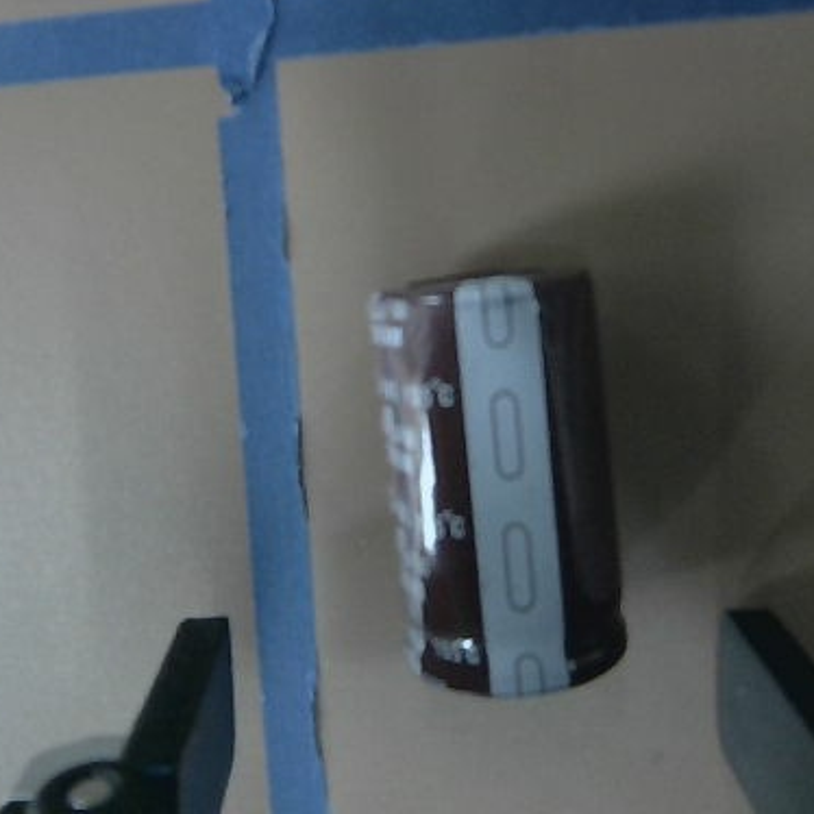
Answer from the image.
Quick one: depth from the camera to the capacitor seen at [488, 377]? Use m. 0.121 meters.
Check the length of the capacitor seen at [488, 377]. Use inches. 2.0 inches.
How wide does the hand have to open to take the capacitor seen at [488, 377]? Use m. 0.028 meters.
